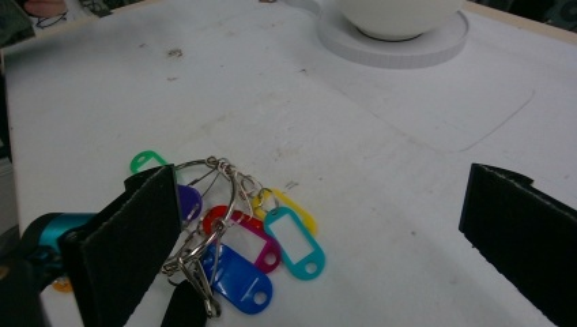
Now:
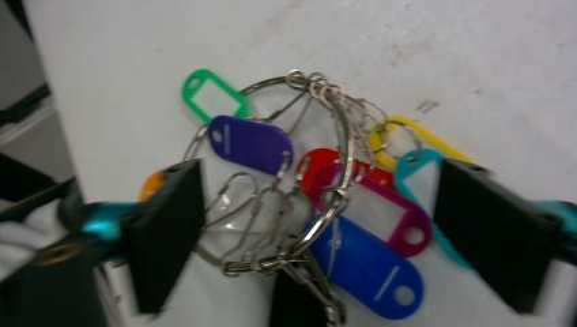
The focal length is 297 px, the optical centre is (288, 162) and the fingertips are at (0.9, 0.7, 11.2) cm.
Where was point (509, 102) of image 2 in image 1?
[336, 186]
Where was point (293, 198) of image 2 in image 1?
[197, 235]
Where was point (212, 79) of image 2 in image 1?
[155, 158]
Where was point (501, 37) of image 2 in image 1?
[336, 151]
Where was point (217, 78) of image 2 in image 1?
[158, 157]
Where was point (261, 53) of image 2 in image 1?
[193, 145]
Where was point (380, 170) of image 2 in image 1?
[256, 220]
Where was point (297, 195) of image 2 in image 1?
[200, 234]
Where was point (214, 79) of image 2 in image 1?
[156, 158]
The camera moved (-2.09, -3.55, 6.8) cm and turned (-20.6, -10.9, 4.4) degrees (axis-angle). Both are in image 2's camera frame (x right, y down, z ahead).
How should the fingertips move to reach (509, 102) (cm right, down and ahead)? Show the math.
Match in image 1: (336, 186)
Lens distortion: small
Corrected for the turn = (336, 186) rotated by (20.6, 10.9, -4.4) degrees = (398, 69)
Shift in x = 398 - 509 = -111 px
Pixels from centre = 398 - 288 = 110 px
Depth = (focal length · move right - pixels from centre · move ahead) / shift = (297 · (-2.09) - 110 · 6.8) / (-111) = (-620.73 - 748) / (-111) = -1368.73 / (-111) = 12.3 cm
Right of the camera = (x - centre x) · depth / focal length = (509 - 288) · 12.3 / 297 = 9.2 cm
Down from the camera = (y - centre y) · depth / focal length = (102 - 162) · 12.3 / 297 = -2.5 cm
From the fingertips = (right, down, depth) - fingertips = (9.2, -2.5, 12.3) - (0.9, 0.7, 11.2) = (8.3, -3.2, 1.1) cm
Would the fingertips close on that exact spot? no
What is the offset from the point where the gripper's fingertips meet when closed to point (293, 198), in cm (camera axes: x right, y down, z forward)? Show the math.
Match in image 1: (197, 235)
Lens distortion: small
Corrected for the turn = (197, 235) rotated by (20.6, 10.9, -4.4) degrees = (259, 130)
Shift in y = 130 - 198 = -68 px
Pixels from centre = 130 - 162 = -32 px
Depth = (focal length · move down - pixels from centre · move ahead) / shift = (297 · (-3.55) - (-32) · 6.8) / (-68) = (-1054.35 - (-217.6)) / (-68) = -836.75 / (-68) = 12.3 cm
Right of the camera = (x - centre x) · depth / focal length = (293 - 288) · 12.3 / 297 = 0.2 cm
Down from the camera = (y - centre y) · depth / focal length = (198 - 162) · 12.3 / 297 = 1.5 cm
From the fingertips = (right, down, depth) - fingertips = (0.2, 1.5, 12.3) - (0.9, 0.7, 11.2) = (-0.7, 0.8, 1.1) cm
Would the fingertips close on that exact spot? maybe
